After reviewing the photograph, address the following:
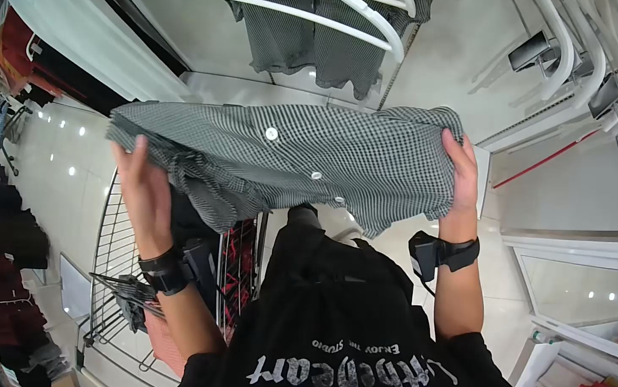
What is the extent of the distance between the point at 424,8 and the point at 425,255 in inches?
17.52

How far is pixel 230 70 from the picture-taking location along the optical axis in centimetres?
122.2

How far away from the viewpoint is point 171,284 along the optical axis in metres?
0.285

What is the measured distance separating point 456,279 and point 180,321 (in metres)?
0.380

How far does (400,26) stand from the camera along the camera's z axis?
0.438 meters

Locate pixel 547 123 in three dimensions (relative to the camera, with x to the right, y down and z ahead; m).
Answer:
(0.955, -0.293, 0.692)

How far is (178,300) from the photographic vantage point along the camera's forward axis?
0.288 metres

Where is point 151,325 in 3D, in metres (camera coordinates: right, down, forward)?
(-0.425, 0.335, 0.520)

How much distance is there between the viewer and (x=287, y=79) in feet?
4.069

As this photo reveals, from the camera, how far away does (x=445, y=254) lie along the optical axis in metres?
0.304

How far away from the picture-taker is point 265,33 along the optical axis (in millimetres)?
573

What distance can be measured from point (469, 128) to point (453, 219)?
1095 millimetres

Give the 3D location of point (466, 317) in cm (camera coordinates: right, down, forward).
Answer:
(21.7, 17.9, 28.9)

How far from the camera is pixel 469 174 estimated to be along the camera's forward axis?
0.243 m

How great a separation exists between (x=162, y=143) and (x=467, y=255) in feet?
1.426

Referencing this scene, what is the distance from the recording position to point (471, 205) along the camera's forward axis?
0.263 meters
